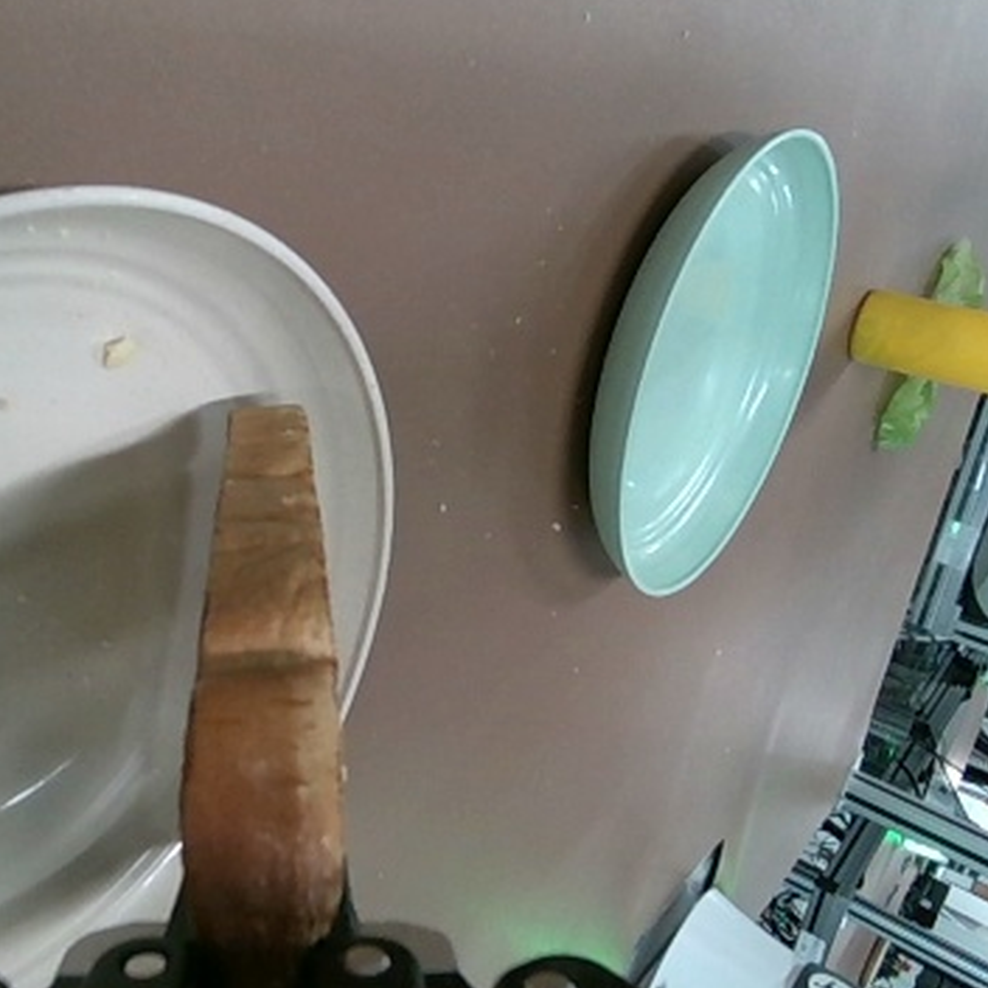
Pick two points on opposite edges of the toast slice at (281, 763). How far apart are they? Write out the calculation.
Real size ≈ 1.7 cm
Edge pixels: (183, 763), (341, 763)
Apparent size = 341 − 183 = 158 px
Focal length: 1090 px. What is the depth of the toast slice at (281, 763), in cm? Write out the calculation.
Depth = focal length × real size / apparent size = 1090 × 1.7 / 158 = 11.7 cm
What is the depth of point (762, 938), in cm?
85.1
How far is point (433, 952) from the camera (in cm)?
12.6
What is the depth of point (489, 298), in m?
0.340
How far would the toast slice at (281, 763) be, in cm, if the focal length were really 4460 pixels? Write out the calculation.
Depth = focal length × real size / apparent size = 4460 × 1.7 / 158 = 48.0 cm
